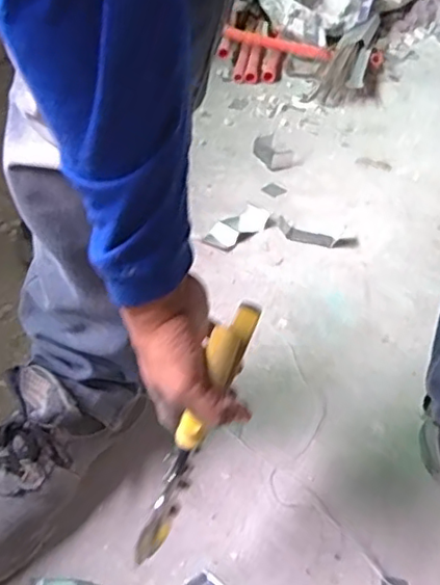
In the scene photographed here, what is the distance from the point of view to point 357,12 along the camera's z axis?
1611 millimetres

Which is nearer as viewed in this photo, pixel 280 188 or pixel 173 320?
pixel 173 320

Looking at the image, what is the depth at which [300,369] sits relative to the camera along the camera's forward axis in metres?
0.798

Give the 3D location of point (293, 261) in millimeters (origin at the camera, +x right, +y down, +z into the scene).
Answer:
(113, -47, 976)

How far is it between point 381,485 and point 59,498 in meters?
0.335

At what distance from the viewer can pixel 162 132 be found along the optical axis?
0.356 meters

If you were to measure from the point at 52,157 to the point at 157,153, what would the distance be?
0.510 ft

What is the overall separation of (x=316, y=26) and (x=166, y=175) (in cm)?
135.1

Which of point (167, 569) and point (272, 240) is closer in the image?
point (167, 569)

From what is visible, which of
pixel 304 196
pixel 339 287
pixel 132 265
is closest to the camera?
pixel 132 265

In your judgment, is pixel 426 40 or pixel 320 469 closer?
pixel 320 469

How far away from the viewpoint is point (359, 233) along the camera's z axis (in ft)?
3.346

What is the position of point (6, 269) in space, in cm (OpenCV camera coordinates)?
(-31.4, -3.4, 93.9)

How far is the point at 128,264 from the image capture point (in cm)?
40.2

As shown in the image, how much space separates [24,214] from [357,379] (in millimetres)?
465

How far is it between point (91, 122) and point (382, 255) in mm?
727

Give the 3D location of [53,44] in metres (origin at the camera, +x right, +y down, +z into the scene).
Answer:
(-0.079, -0.117, 0.304)

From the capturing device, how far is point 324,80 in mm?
1429

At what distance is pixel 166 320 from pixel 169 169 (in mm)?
109

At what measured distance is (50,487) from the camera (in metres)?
0.602

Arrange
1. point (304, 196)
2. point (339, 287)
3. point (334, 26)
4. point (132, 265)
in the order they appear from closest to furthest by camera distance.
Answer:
1. point (132, 265)
2. point (339, 287)
3. point (304, 196)
4. point (334, 26)

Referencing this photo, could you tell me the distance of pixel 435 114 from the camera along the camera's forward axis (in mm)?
1361

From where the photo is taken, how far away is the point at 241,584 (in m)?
0.593
